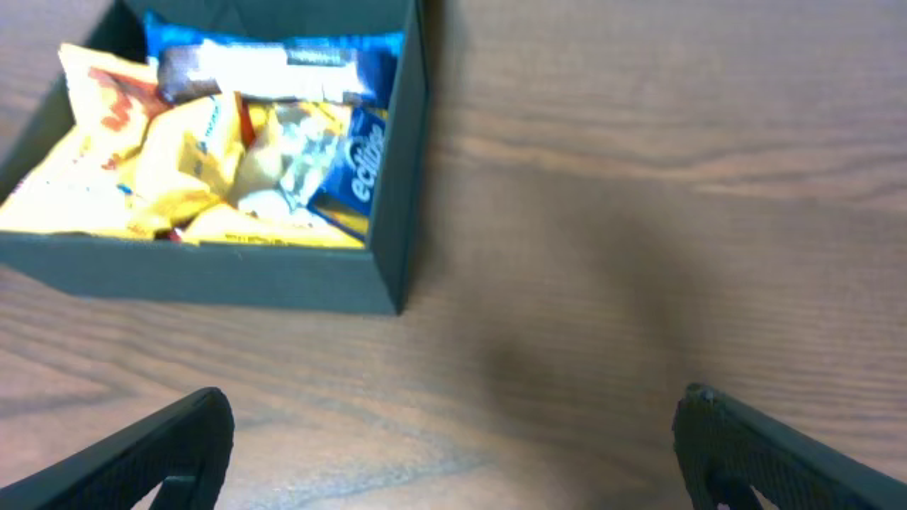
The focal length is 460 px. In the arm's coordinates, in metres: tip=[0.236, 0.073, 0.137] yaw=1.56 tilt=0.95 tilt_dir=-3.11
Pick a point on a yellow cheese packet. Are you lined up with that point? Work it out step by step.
Yellow cheese packet: at (221, 225)
Spot straight below the gripper: (467, 474)
Error right in the image: about -0.124 m
Error up in the image: about 0.113 m
Image right, in the arm's axes = (cos(yaw), sin(yaw)) = (cos(1.56), sin(1.56)) = (0.011, 1.000)
Image up, in the arm's axes = (-sin(yaw), cos(yaw)) = (-1.000, 0.011)
Move = error right * image right + error up * image up = -0.124 * (0.011, 1.000) + 0.113 * (-1.000, 0.011) = (-0.114, -0.123) m
Goal = tip + move = (0.236, 0.073) + (-0.114, -0.123) = (0.122, -0.050) m
Length of the move = sqrt((-0.114)^2 + (-0.123)^2) = 0.168 m
Lined up (within 0.02 m)? 0.168 >= 0.02, so no
